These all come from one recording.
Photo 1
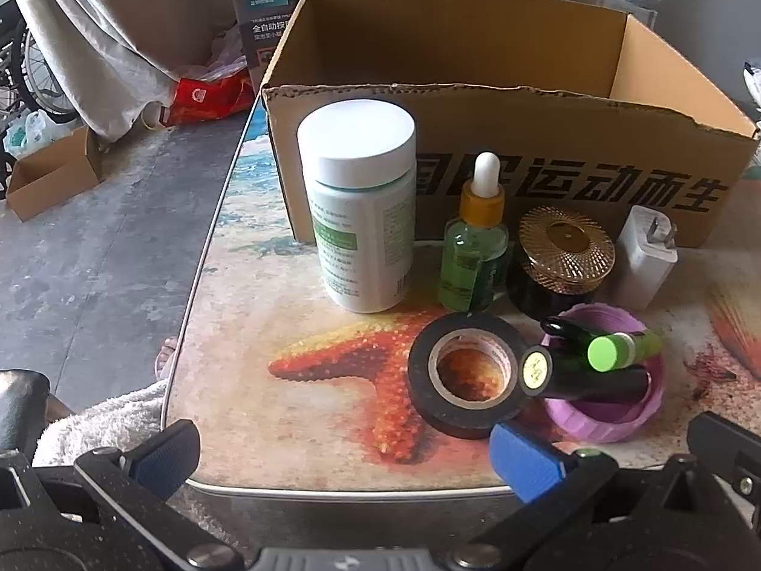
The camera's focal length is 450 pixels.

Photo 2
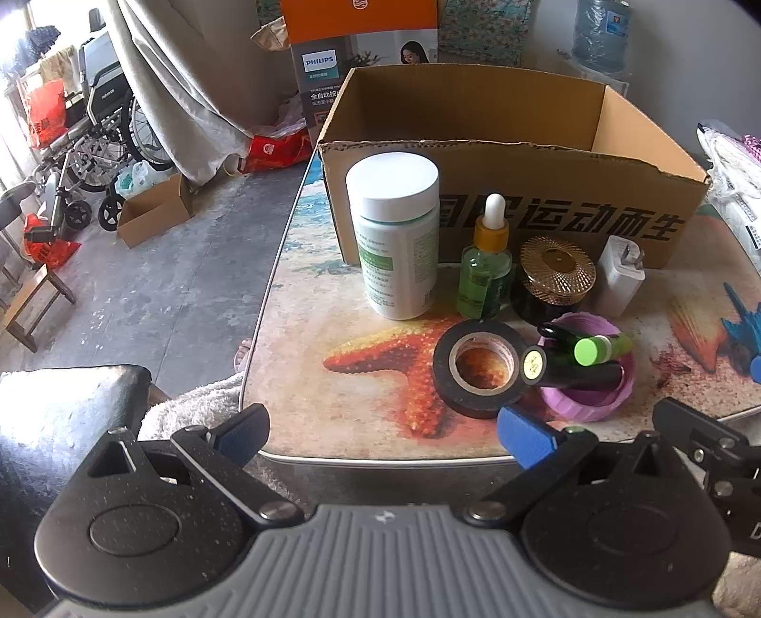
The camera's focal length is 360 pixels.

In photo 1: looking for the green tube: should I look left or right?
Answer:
Right
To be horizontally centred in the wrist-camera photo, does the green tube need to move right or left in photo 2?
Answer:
Left
